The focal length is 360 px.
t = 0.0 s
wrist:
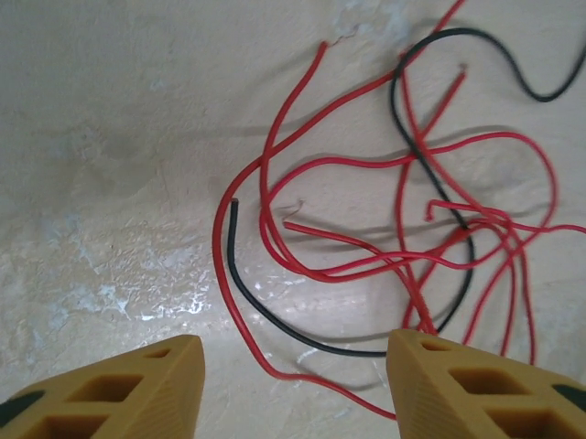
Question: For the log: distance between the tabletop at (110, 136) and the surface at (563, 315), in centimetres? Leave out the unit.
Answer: 30.7

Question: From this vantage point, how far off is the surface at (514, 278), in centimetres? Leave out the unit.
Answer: 22.7

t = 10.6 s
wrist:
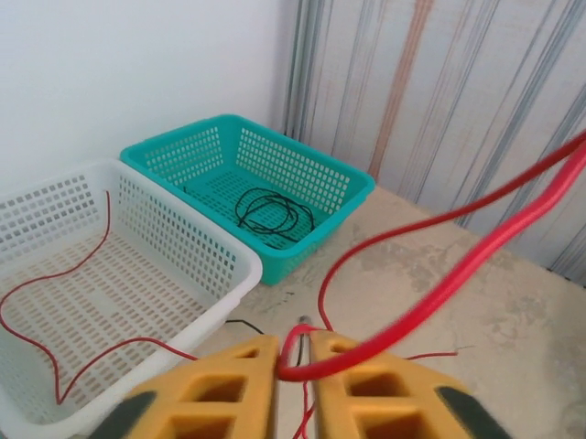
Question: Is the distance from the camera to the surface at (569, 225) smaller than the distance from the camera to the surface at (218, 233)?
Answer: No

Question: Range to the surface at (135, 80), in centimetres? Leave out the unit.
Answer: 61.6

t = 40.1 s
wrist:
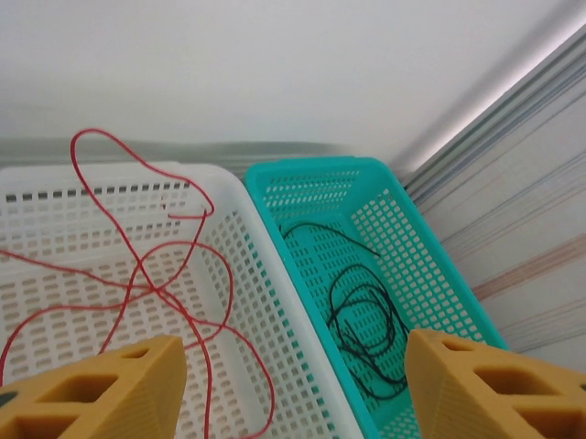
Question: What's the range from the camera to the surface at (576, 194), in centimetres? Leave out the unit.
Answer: 55.7

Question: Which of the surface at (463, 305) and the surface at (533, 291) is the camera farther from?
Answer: surface at (533, 291)

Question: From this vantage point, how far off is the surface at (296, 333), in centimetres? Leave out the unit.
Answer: 32.5

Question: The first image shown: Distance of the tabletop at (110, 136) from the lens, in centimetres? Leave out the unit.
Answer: 14.0

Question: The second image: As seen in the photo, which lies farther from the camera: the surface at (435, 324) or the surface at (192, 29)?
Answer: surface at (192, 29)

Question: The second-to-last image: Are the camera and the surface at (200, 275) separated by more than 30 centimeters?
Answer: Yes

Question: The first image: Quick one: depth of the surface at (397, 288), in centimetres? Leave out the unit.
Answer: 19.9

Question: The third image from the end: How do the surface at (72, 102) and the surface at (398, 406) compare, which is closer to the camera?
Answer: surface at (398, 406)

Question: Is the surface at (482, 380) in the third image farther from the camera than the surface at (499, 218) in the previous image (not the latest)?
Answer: No

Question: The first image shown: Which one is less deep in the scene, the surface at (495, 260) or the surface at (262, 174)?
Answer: surface at (262, 174)

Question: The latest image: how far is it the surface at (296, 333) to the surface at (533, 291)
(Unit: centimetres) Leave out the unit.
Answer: 51.4

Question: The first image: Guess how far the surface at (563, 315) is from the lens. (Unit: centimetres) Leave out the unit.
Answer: 25.3

